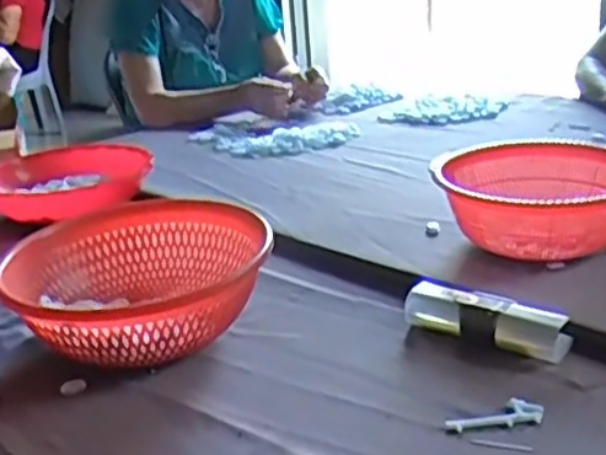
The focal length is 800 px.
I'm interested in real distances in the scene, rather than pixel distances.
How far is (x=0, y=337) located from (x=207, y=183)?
0.516m

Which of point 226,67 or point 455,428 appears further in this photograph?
point 226,67

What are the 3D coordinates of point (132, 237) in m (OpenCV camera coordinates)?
(-0.195, 0.012, 0.928)

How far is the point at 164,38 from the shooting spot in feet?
6.479

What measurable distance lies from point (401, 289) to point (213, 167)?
2.027 ft

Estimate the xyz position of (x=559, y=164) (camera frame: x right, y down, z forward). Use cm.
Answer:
(32.8, -8.1, 101.7)

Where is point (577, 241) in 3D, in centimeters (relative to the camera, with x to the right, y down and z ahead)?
(30.7, 1.6, 89.2)

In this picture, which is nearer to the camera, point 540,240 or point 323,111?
point 540,240

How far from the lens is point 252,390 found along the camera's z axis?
28.27 inches

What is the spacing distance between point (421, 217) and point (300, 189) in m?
0.258

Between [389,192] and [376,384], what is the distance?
52.2 centimetres

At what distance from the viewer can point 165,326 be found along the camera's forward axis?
70.8cm

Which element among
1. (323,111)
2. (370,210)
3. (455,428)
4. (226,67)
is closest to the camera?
(455,428)

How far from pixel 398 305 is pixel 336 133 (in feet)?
2.414

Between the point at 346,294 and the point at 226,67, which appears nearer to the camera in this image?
the point at 346,294

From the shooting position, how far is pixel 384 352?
0.769 metres

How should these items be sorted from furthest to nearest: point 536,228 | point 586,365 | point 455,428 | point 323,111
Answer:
point 323,111
point 536,228
point 586,365
point 455,428

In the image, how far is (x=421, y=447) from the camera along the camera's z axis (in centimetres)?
62.2

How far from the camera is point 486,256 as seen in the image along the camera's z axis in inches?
35.76

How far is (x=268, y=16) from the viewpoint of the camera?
220.1 centimetres

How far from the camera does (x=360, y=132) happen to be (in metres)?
1.588

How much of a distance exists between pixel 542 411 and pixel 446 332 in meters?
0.152

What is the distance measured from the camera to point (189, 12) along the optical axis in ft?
6.727
